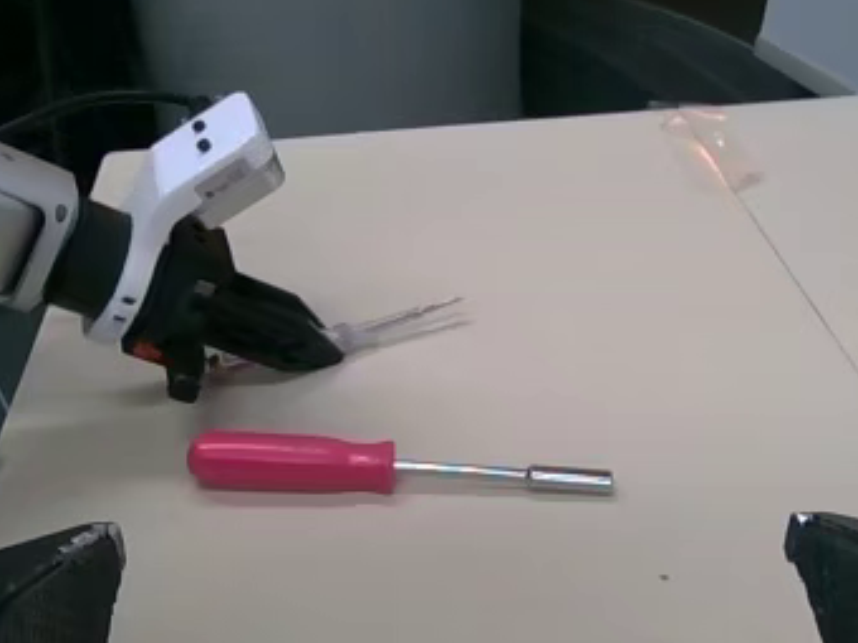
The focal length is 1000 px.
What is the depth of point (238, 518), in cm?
41.5
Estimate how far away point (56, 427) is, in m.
0.47
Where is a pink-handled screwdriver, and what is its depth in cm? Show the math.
Location: (223, 460)
Edge pixels: (188, 460), (574, 467)
Apparent size = √((574 - 188)² + (467 - 460)²) = 386 px
Real size ≈ 16.3 cm
Depth = focal length × real size / apparent size = 1000 × 16.3 / 386 = 42.2 cm
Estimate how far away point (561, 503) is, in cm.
41.2
